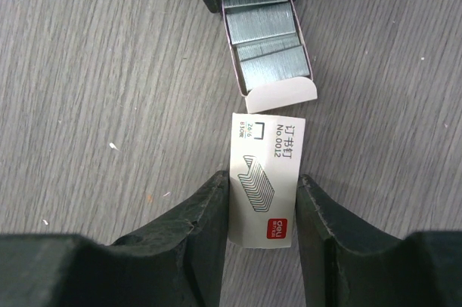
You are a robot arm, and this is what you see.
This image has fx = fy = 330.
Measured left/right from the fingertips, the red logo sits 0.3 in to the right.
